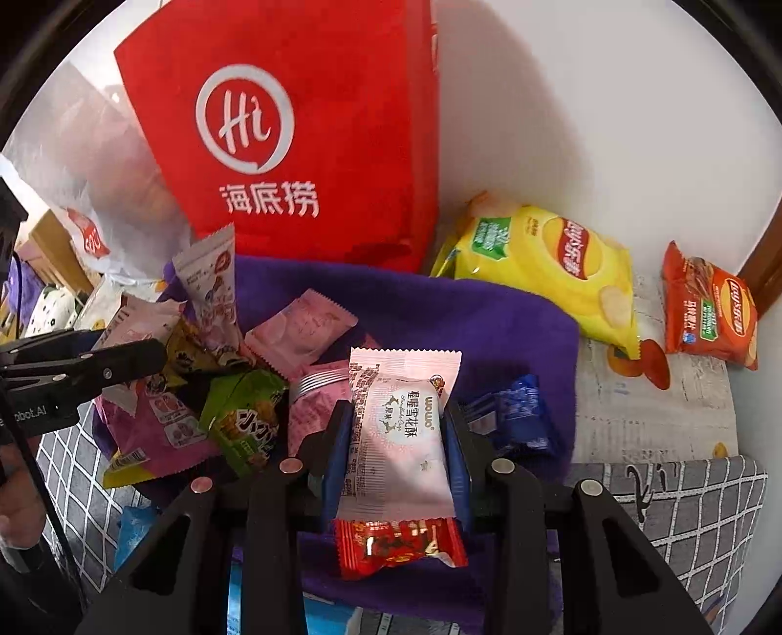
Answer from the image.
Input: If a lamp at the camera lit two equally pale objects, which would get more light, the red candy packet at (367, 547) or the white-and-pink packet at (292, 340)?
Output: the red candy packet
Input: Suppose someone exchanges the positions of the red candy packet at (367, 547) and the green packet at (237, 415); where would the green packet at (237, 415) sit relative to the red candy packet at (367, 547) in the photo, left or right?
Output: right
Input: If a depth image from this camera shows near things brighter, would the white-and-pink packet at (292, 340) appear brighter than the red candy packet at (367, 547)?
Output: no
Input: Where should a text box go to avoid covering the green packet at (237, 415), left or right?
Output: right
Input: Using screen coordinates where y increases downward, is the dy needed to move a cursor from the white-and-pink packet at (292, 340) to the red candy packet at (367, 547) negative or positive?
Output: positive
